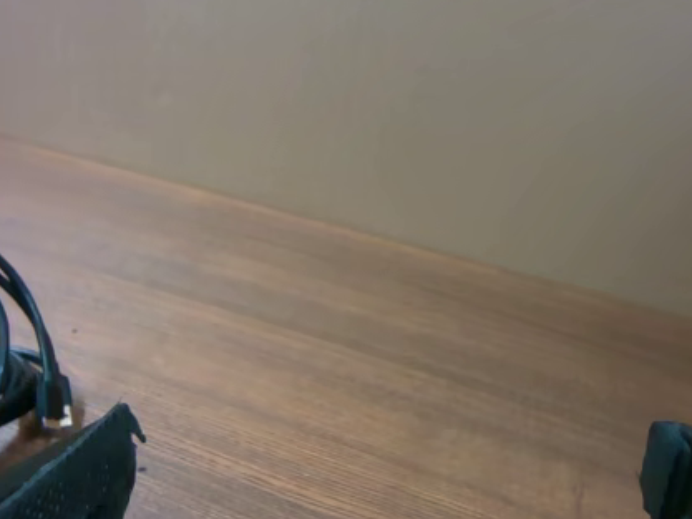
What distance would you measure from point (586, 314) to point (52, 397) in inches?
18.54

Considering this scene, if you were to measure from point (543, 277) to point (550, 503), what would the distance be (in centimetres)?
32.8

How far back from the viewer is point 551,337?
1.610 feet

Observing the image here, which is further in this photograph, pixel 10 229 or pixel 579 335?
pixel 10 229

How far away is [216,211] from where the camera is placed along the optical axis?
0.645 metres

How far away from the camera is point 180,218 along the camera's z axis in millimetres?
617

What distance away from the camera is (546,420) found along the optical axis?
388 millimetres

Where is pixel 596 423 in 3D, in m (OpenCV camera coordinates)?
(0.189, 0.124, 0.390)

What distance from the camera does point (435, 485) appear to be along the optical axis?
0.324m

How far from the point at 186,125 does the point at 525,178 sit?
1.351ft

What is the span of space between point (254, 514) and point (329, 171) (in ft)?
1.385

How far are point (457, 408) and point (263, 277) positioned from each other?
22.6 centimetres

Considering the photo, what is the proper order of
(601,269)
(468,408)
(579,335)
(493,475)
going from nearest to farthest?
(493,475) < (468,408) < (579,335) < (601,269)

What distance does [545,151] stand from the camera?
552 millimetres

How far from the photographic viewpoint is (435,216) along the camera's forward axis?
0.619m

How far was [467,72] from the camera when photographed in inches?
21.59

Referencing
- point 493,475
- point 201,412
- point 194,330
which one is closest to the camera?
point 493,475

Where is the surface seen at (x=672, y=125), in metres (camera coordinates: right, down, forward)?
(0.326, -0.134, 0.503)

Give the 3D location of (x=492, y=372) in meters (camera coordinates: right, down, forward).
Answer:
(0.120, 0.092, 0.432)

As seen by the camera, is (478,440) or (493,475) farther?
(478,440)

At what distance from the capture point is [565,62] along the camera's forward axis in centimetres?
51.3

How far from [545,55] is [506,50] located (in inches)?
1.51
